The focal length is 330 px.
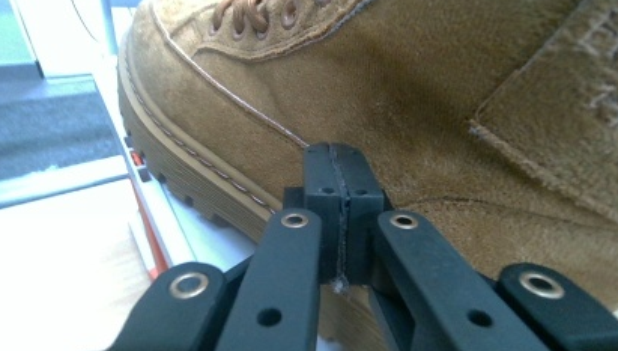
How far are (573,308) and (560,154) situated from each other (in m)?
0.051

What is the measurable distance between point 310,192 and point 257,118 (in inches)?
2.75

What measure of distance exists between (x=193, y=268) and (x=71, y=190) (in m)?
1.191

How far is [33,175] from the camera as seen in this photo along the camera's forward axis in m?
1.013

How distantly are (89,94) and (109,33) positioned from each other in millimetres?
270

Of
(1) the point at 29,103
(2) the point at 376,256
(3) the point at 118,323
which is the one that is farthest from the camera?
(1) the point at 29,103

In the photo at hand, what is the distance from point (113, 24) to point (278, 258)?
163.5 cm

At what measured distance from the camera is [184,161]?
151 mm

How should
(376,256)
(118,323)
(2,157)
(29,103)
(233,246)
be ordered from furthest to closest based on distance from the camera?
(29,103), (2,157), (118,323), (233,246), (376,256)

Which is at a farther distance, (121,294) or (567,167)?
(121,294)

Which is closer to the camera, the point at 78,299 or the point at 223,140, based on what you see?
the point at 223,140

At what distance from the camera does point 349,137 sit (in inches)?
4.79

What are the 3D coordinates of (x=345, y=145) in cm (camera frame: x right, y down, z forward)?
(1.3, -1.1, 12.2)

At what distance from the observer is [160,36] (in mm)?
160

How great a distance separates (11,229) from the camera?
296 millimetres

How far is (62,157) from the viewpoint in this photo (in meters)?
1.084

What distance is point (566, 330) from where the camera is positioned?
0.050 metres

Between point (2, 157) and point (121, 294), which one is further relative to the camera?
point (2, 157)

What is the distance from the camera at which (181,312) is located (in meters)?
0.054

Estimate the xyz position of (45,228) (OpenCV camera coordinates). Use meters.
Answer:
(-0.248, 0.050, 0.305)

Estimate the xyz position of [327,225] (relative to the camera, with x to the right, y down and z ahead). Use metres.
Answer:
(0.005, 0.013, 0.085)

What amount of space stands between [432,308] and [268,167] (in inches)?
4.00

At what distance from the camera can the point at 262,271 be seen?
0.198 ft
